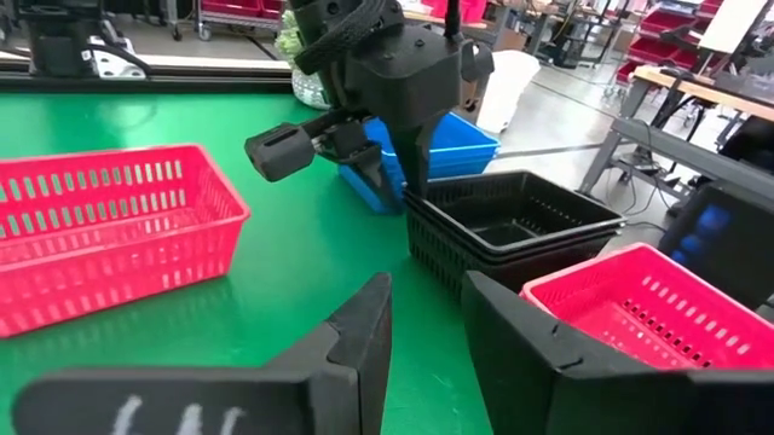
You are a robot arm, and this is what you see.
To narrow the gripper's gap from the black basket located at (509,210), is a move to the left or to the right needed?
right
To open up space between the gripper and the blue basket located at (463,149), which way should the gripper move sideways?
left
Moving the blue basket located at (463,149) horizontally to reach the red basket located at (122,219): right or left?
left
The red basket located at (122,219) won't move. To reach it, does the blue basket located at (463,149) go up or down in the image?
down
